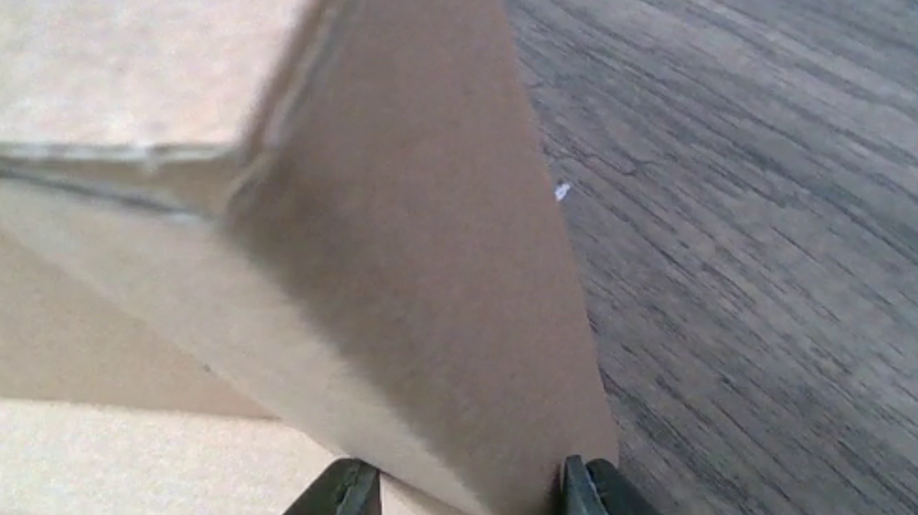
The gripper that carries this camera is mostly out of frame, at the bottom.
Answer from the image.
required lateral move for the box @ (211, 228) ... Left.
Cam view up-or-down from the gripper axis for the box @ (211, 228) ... Up.
